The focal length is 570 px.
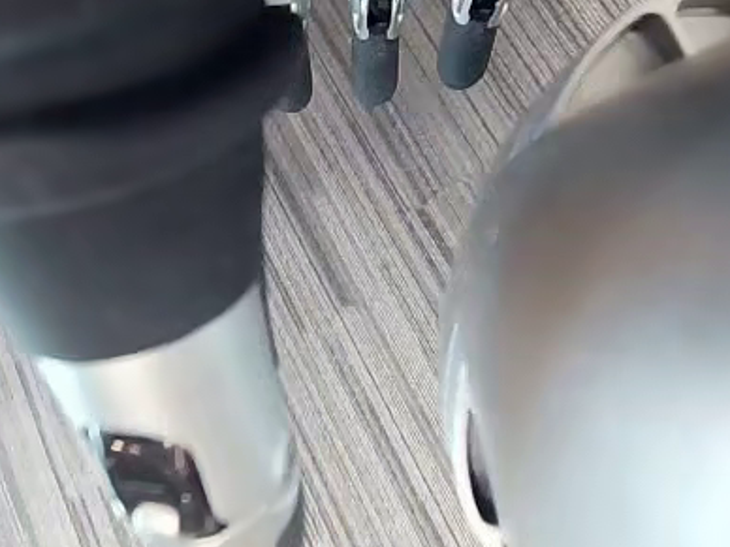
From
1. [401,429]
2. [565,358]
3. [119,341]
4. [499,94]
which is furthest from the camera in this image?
[401,429]

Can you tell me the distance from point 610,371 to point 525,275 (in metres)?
0.018

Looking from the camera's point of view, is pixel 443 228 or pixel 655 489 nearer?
pixel 655 489

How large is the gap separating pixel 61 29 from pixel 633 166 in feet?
0.209

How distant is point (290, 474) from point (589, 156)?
0.056 m

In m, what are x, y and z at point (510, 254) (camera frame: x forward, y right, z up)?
(0.087, 0.021, 0.003)

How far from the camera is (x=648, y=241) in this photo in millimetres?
66

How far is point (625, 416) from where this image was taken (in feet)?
0.217

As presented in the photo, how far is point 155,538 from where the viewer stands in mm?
58

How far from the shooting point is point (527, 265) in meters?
0.082

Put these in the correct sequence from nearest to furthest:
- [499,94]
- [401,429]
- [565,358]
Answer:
[565,358] → [499,94] → [401,429]

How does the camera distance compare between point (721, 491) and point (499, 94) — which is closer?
point (721, 491)

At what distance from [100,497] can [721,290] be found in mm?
1005

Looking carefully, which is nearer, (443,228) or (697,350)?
(697,350)

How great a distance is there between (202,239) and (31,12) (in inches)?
0.79

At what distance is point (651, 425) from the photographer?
64 millimetres

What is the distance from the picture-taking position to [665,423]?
63 millimetres

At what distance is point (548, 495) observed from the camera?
0.080m

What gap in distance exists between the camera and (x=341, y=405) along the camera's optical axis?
694 millimetres

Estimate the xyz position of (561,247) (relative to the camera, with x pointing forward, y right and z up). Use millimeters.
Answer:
(76, 25, 4)

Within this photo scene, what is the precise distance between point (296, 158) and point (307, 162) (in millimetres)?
17

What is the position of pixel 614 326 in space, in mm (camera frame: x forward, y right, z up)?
(67, 27, -6)

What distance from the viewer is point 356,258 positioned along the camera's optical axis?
2.194 feet
